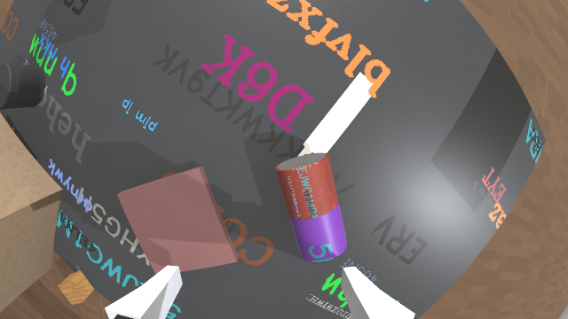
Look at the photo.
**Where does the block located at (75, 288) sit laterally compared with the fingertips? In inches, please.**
6.0 in left.

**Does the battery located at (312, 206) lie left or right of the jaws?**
That's right.

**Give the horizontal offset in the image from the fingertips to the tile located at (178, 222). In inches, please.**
Roughly 1.8 in left.

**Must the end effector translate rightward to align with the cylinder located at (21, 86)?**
Nope

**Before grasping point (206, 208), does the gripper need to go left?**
Yep

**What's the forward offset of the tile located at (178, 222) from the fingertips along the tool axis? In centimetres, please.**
About 0.8 cm along the axis.

